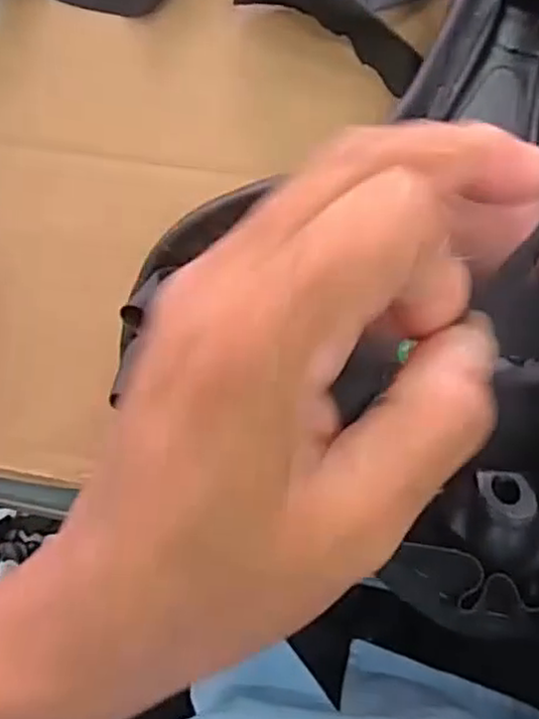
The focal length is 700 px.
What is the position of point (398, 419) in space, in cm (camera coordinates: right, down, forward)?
(2.4, 1.1, 13.1)

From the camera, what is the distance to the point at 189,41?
0.277 metres

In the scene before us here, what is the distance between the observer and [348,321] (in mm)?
120

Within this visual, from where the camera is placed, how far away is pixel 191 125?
0.919ft

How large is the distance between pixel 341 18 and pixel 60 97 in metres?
0.116

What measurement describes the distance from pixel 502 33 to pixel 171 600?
0.208 meters

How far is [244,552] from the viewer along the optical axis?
12.4cm

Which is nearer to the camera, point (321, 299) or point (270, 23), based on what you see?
point (321, 299)

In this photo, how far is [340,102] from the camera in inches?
10.59

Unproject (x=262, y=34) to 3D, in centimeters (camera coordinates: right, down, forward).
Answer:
(-0.3, -13.0, 27.2)

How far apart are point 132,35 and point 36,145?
59 millimetres

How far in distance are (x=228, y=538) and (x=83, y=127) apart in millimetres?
213

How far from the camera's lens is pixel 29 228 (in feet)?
0.919

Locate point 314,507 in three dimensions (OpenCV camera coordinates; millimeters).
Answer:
(8, 26, 126)

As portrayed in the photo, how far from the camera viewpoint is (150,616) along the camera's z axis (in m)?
0.128

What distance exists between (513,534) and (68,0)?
25.8 cm

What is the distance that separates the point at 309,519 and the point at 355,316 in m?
0.037

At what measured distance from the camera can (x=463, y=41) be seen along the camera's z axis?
0.749 feet

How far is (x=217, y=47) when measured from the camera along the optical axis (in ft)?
0.905
